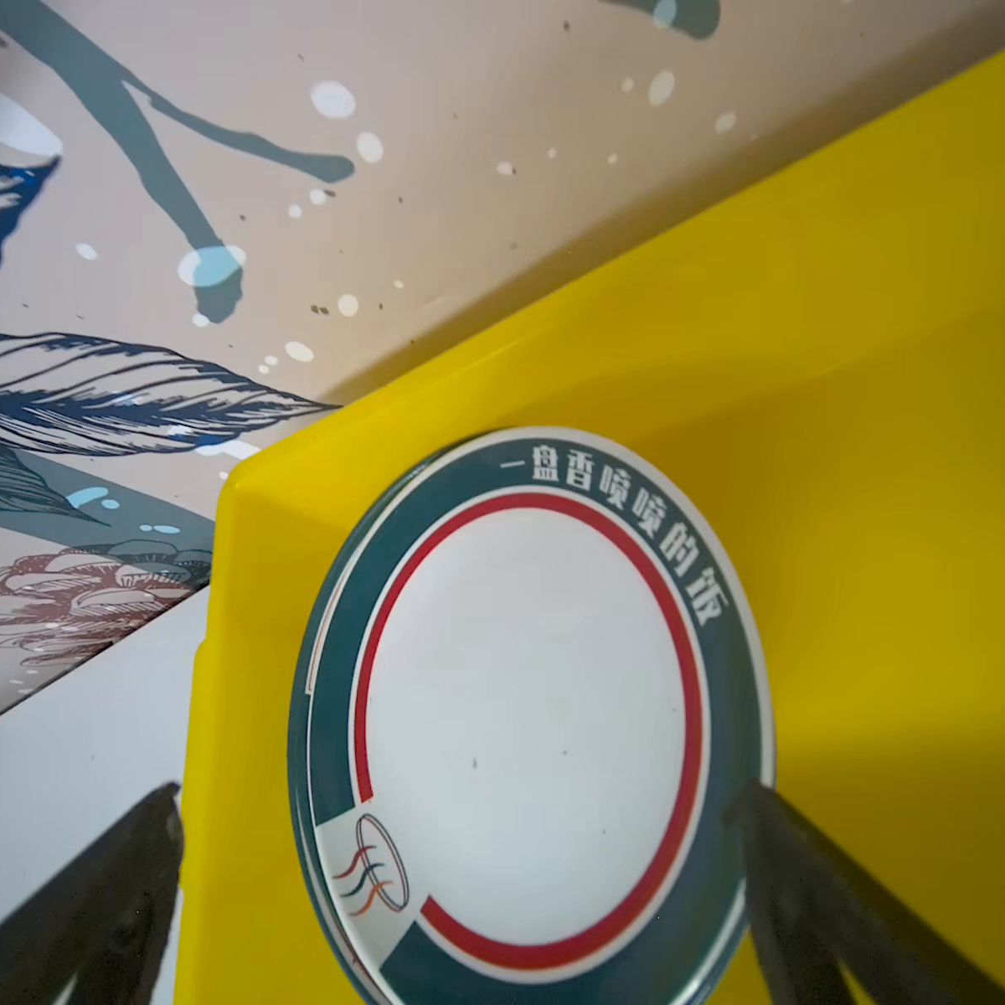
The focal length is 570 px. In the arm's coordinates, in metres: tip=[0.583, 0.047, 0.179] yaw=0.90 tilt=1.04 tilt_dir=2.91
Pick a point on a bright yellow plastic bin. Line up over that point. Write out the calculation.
Bright yellow plastic bin: pixel (965, 437)
Going straight down, the gripper lands at: (644, 793)
Error right in the image ≈ 0.106 m
Error up in the image ≈ 0.102 m
Image right, in the arm's axes = (cos(yaw), sin(yaw)) = (cos(0.90), sin(0.90)) = (0.622, 0.783)
Image up, in the arm's axes = (-sin(yaw), cos(yaw)) = (-0.783, 0.622)
Move = error right × image right + error up × image up = 0.106 × (0.622, 0.783) + 0.102 × (-0.783, 0.622) = (-0.014, 0.146) m
Goal = tip + move = (0.583, 0.047) + (-0.014, 0.146) = (0.569, 0.193) m
Distance to move = √((-0.014)² + 0.146²) = 0.147 m
Already lined up (within 0.02 m)? 0.147 ≥ 0.02, so no
